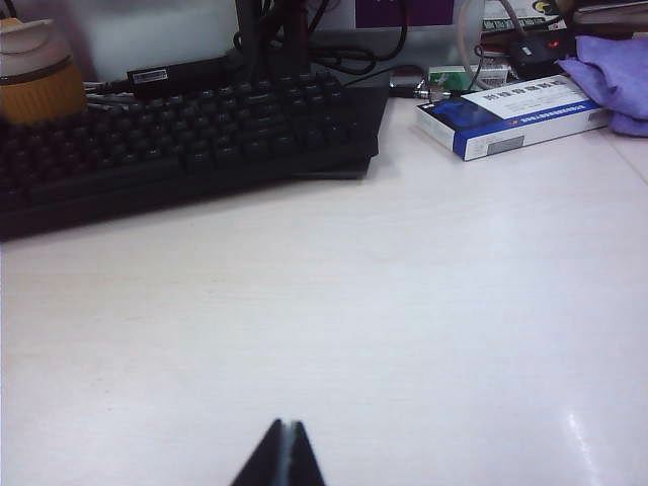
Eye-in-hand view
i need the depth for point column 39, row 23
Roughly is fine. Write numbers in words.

Forty centimetres

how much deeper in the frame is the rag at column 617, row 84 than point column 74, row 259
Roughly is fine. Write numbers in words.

Eleven centimetres

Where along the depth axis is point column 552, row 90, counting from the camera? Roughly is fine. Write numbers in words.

Forty-nine centimetres

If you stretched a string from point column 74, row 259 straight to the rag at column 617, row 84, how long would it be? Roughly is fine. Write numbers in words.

Fifty centimetres

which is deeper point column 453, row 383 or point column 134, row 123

Point column 134, row 123

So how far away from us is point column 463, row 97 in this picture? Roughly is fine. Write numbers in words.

Forty-eight centimetres

